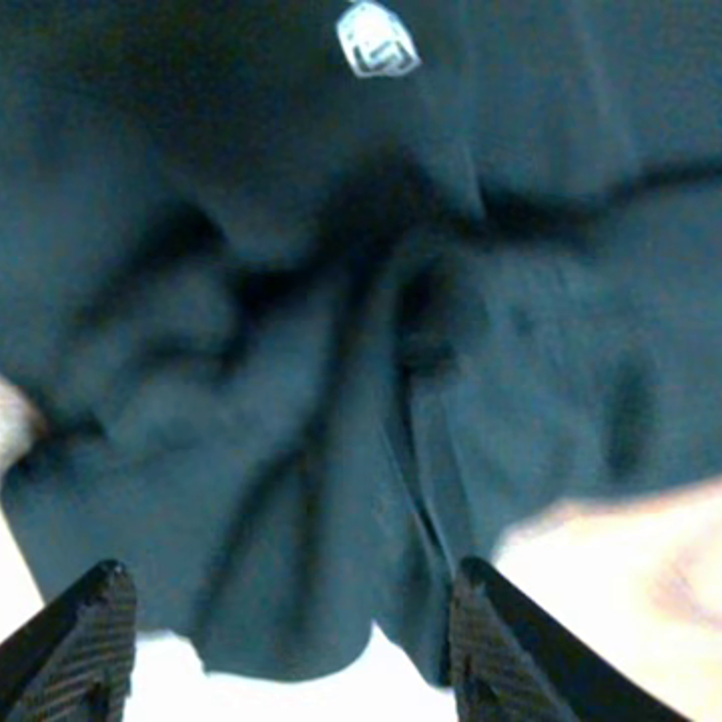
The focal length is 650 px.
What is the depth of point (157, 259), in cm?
21.1
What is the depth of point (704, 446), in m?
0.238
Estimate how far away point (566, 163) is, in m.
0.219
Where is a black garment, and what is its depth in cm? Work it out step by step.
Location: (380, 309)
Edges: (382, 79), (382, 626)
Size in the image = 626 - 79 = 547 px
True size ≈ 18.3 cm
Depth = focal length × true size / size in the image = 650 × 18.3 / 547 = 21.7 cm
